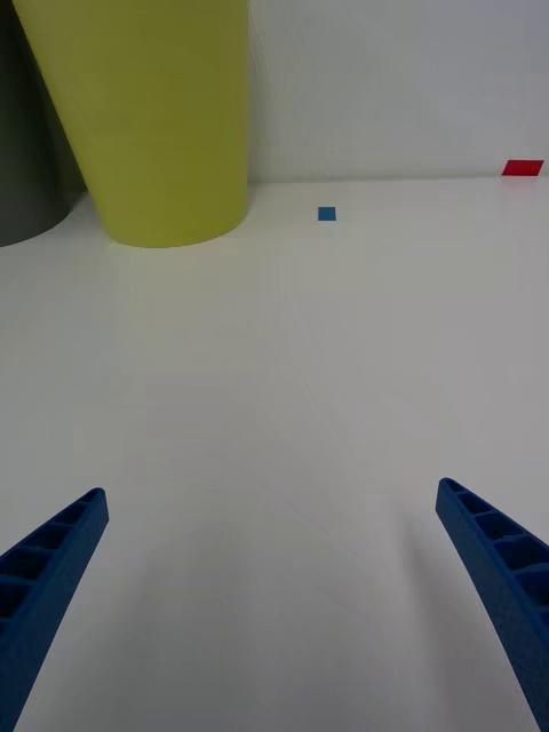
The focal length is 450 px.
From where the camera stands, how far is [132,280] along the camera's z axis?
394 mm

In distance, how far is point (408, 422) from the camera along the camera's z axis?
0.254 m

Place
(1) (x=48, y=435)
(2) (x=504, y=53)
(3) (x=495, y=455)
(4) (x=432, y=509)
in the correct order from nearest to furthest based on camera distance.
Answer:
(4) (x=432, y=509)
(3) (x=495, y=455)
(1) (x=48, y=435)
(2) (x=504, y=53)

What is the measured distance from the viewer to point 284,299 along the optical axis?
360mm

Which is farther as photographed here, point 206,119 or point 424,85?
point 424,85

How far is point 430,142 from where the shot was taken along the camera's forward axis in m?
0.536

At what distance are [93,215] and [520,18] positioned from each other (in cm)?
49.7

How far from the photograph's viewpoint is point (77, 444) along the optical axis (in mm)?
251

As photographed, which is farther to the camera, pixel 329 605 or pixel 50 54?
pixel 50 54

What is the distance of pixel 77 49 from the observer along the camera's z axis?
326 mm

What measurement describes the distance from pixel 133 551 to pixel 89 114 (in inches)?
13.39

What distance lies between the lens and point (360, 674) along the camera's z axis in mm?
161

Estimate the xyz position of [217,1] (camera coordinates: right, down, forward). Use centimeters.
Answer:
(-3.9, -27.4, 33.0)

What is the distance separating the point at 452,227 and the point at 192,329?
0.964 ft

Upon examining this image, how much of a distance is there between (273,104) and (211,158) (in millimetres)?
170

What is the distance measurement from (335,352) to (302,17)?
38.3cm

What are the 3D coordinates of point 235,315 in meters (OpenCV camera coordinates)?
(-0.027, -0.041, 0.345)

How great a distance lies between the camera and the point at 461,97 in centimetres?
50.2

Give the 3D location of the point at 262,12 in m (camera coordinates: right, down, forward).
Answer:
(-0.007, -0.365, 0.453)

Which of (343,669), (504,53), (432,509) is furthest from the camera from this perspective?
(504,53)

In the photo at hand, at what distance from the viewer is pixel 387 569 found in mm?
191

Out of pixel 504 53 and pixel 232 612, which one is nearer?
pixel 232 612

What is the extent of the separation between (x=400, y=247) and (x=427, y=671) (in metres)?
0.350
